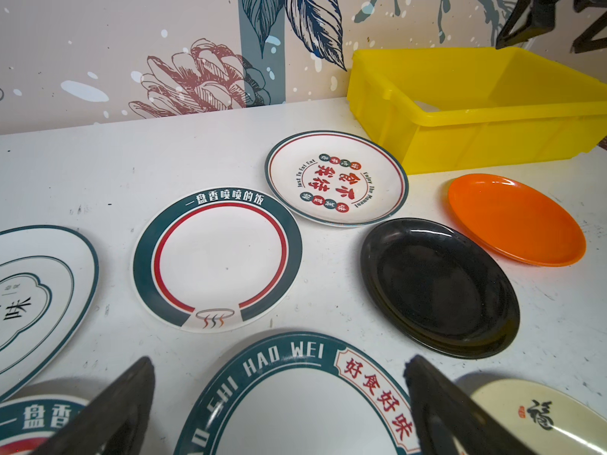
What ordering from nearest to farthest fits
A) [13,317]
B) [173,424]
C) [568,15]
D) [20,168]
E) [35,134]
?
[173,424]
[13,317]
[20,168]
[35,134]
[568,15]

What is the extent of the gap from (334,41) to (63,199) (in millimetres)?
536

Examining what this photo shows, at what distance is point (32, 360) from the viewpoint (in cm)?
18.9

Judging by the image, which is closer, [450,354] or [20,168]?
[450,354]

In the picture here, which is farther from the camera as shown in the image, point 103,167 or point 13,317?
point 103,167

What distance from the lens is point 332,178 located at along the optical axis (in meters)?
0.388

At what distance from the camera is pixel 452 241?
32.0cm

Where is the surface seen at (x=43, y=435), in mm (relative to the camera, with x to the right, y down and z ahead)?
(-178, 133, 161)

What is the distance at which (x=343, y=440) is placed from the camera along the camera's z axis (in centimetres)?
19.6

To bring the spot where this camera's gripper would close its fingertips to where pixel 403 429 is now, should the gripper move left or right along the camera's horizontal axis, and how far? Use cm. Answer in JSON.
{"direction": "right", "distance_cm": 8.2}

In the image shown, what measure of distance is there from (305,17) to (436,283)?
0.475 metres

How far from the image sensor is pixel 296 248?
28.5 centimetres

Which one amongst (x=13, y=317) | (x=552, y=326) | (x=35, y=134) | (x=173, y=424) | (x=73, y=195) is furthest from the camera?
(x=35, y=134)

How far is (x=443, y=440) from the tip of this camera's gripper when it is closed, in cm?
5.5

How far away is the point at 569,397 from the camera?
0.223 m

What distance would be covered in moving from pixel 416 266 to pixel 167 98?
49.4cm

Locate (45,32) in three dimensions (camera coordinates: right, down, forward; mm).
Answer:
(-384, -272, 338)

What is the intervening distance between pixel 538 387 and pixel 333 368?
162 mm

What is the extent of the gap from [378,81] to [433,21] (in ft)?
1.022

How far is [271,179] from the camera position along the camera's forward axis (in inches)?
13.70

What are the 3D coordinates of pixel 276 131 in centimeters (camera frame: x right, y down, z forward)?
(-5.1, -16.4, 46.3)

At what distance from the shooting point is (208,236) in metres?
0.294

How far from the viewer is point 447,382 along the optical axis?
84 millimetres

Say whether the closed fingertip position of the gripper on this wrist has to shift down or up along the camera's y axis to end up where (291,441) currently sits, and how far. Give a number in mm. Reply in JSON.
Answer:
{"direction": "down", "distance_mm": 98}

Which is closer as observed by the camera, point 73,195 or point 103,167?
point 73,195

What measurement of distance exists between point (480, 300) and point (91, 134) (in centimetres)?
60.1

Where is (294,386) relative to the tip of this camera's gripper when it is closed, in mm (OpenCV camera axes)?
(2, 72, 117)
